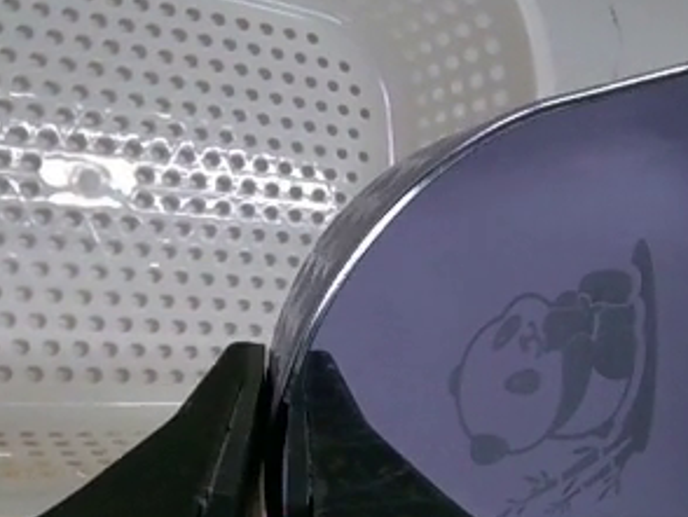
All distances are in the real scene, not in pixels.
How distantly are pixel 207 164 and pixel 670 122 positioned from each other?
260 millimetres

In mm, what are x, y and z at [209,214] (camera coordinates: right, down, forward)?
(-59, -19, 401)

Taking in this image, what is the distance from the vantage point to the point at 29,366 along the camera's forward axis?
0.359 m

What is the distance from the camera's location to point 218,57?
40.8 centimetres

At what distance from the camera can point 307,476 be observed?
0.299ft

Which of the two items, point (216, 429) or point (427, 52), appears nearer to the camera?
point (216, 429)

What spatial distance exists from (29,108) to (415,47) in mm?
179

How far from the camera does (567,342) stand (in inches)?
7.24

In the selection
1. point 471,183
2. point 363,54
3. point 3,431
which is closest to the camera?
point 471,183

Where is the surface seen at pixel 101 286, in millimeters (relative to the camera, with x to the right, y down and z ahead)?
(-100, 12, 375)

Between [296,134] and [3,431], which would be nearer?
[3,431]

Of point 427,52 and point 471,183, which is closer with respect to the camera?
point 471,183

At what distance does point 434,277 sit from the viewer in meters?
0.167

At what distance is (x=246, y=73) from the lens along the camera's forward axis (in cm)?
41.5

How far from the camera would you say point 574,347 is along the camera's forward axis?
0.607 ft

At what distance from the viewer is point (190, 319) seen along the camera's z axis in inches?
15.49

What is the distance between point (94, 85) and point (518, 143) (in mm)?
256

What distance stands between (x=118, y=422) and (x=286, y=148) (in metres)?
0.144

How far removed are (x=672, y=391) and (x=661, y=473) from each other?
1.9cm

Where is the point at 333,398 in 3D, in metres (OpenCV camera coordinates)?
(-0.001, 0.018, 0.117)

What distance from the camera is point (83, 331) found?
14.58 inches

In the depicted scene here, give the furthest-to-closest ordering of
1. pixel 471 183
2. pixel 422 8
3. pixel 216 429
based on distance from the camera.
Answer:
1. pixel 422 8
2. pixel 471 183
3. pixel 216 429

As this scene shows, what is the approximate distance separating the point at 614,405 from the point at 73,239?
247mm
